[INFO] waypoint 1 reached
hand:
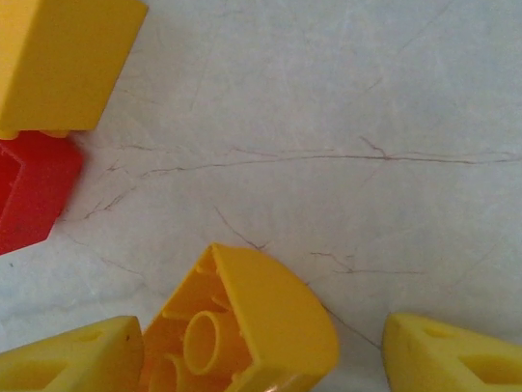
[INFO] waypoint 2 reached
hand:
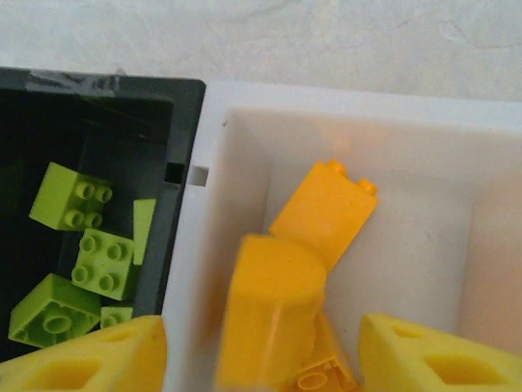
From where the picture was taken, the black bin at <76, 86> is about 146 millimeters away.
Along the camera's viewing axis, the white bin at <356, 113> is 120 millimeters out.
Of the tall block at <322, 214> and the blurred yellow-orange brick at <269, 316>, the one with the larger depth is the tall block.
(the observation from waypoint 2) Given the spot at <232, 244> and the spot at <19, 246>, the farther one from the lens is the spot at <19, 246>.
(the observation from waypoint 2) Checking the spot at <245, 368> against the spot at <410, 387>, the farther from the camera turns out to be the spot at <245, 368>.
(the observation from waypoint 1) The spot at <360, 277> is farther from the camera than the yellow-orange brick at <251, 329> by 24 millimeters.
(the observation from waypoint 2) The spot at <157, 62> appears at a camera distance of 230 millimeters.
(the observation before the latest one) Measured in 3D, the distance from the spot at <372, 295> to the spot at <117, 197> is 76 millimeters.
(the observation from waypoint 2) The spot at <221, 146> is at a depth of 130 millimeters.
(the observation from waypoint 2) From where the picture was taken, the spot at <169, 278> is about 129 millimeters away.
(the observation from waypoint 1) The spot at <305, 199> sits 95 millimeters from the camera.
